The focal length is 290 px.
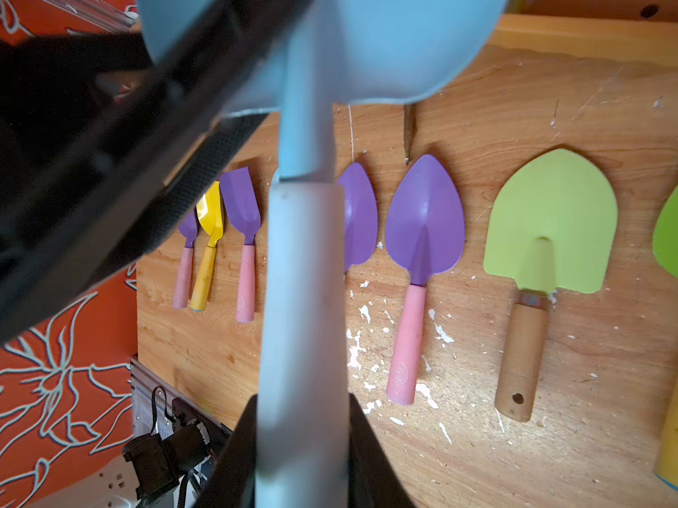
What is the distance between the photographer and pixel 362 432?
7.8 centimetres

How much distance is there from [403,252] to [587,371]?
156 mm

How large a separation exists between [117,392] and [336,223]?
850 millimetres

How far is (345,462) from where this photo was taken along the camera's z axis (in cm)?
7.2

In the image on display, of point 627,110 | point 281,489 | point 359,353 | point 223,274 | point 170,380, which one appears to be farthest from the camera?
point 170,380

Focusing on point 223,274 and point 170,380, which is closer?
point 223,274

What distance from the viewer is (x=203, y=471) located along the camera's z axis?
1.644ft

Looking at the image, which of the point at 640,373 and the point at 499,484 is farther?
the point at 499,484

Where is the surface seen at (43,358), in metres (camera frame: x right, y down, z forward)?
(-0.605, 0.200, 0.513)

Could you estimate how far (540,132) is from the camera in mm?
240

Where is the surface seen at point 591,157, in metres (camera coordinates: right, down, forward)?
(0.179, -0.065, 0.228)

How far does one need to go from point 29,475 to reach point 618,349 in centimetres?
94.6

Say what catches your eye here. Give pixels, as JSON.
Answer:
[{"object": "light blue shovel", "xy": [302, 286]}]

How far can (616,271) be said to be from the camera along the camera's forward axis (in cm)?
22.8

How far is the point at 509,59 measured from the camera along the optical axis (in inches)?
9.66

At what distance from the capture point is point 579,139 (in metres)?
0.230

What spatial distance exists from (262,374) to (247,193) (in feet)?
1.141

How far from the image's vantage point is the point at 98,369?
0.601 metres
